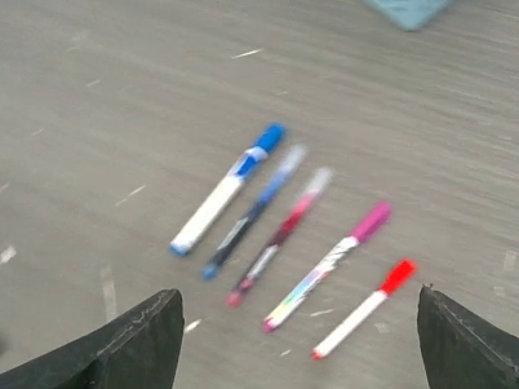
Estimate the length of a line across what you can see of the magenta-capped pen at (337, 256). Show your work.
Actual span ≈ 14.1 cm
Opposite edges: (265, 329), (389, 205)
Apparent span = √((389 - 265)² + (329 - 205)²) = 175 px
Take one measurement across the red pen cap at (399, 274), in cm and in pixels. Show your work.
Actual span ≈ 3.2 cm
Opposite edges: (383, 291), (412, 262)
Apparent span = √((412 - 383)² + (291 - 262)²) = 41 px
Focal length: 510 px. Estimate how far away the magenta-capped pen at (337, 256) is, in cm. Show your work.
Distance from the camera = focal length · actual span / apparent span = 510 · 14.1 / 175 = 41.1 cm
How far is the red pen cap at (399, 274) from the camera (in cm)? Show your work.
Distance from the camera = focal length · actual span / apparent span = 510 · 3.2 / 41 = 39.8 cm
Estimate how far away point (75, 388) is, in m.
0.083
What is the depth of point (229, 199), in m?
0.438
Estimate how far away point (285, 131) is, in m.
0.464
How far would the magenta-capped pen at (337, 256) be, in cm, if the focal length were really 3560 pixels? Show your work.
Distance from the camera = focal length · actual span / apparent span = 3560 · 14.1 / 175 = 286.8 cm
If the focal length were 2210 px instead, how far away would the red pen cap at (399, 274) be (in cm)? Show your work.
Distance from the camera = focal length · actual span / apparent span = 2210 · 3.2 / 41 = 172.5 cm
